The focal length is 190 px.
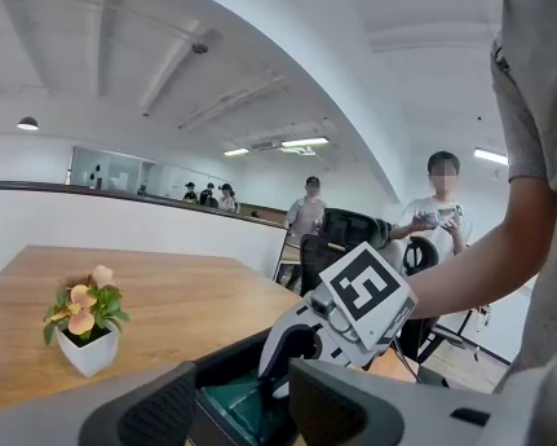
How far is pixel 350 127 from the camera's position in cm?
196.4

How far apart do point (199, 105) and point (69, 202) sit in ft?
15.693

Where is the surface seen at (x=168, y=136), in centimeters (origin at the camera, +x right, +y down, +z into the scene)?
(-285.7, -248.9, 472.3)

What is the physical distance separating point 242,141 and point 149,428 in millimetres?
5749

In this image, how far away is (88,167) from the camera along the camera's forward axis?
11.848ft

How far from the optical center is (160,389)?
5.9 centimetres

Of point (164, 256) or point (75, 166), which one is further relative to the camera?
point (75, 166)

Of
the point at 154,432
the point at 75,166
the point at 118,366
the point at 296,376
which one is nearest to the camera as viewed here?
the point at 154,432

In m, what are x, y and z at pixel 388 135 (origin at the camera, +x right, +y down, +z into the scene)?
(1.586, -1.292, 2.690)

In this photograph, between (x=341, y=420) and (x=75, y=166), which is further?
(x=75, y=166)

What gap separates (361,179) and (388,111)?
2.052m

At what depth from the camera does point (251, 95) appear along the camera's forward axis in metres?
3.517

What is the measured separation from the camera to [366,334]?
151 mm

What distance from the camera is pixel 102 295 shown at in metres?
0.176

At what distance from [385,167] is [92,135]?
20.494ft

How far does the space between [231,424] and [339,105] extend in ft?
6.879

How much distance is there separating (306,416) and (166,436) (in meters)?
0.077

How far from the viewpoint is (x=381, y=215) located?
4166mm

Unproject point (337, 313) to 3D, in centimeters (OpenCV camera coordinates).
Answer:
(6.5, 9.2, 18.9)

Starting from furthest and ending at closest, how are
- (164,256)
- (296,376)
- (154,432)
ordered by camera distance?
1. (164,256)
2. (296,376)
3. (154,432)

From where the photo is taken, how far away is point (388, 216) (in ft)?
13.236

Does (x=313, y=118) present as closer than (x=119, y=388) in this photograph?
No

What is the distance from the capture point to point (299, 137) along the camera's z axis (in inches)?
178.06
